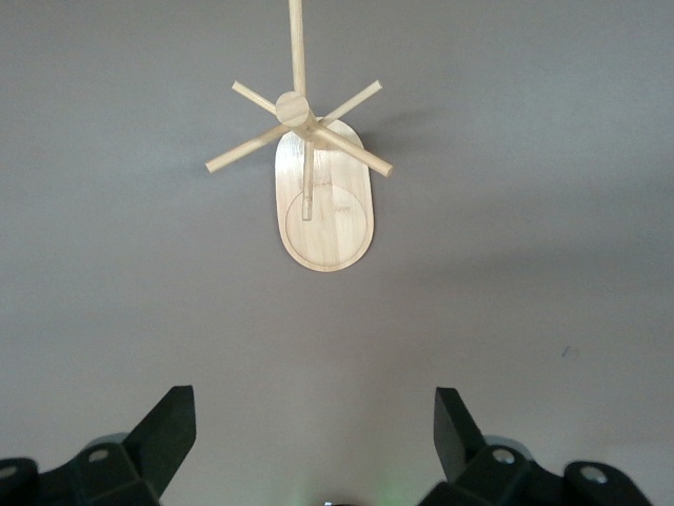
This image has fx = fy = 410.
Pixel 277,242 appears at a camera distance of 61.3 centimeters.
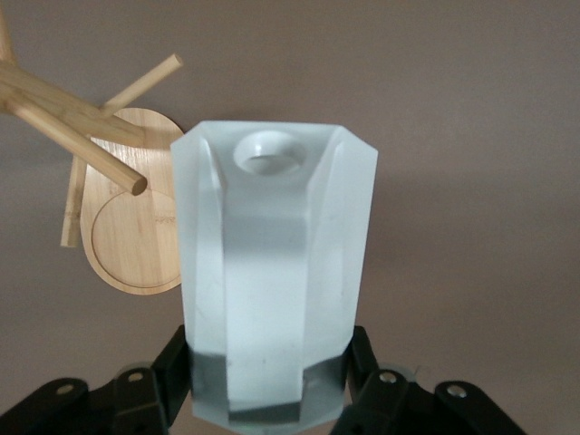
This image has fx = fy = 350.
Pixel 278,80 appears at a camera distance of 42.9 centimeters.
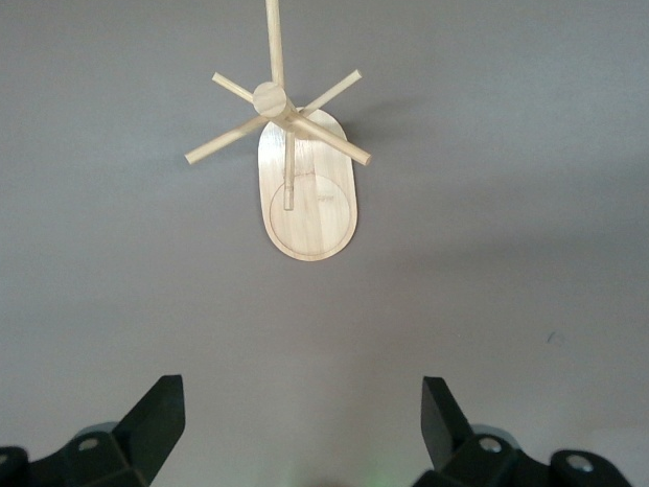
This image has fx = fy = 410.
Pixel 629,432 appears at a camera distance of 66.0 centimeters.
